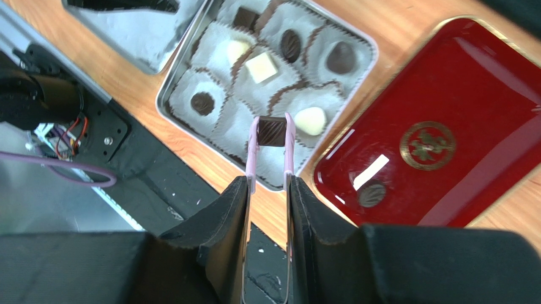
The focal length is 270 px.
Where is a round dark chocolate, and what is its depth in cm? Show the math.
Position in the image: (340, 59)
Edge pixels: (333, 72), (351, 46)
Span in pixels = sqrt((351 - 333)^2 + (72 - 46)^2) = 32 px
Actual span: about 3.2 cm
Distance = focal length * actual span / span in pixels = 270 * 3.2 / 32 = 27.0 cm
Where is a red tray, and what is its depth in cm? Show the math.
Position in the image: (449, 123)
Edge pixels: (384, 89), (501, 195)
Span in pixels = sqrt((501 - 384)^2 + (195 - 89)^2) = 158 px
Actual span: about 16.3 cm
Distance = focal length * actual span / span in pixels = 270 * 16.3 / 158 = 27.9 cm
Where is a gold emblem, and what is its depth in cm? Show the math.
Position in the image: (427, 142)
Edge pixels: (409, 164), (446, 127)
Span in pixels = sqrt((446 - 409)^2 + (164 - 127)^2) = 52 px
Actual span: about 5.6 cm
Distance = focal length * actual span / span in pixels = 270 * 5.6 / 52 = 29.1 cm
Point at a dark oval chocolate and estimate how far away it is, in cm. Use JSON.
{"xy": [290, 45], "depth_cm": 30.6}
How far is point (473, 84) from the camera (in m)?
0.287
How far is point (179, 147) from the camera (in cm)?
37.2
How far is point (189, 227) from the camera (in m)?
0.080
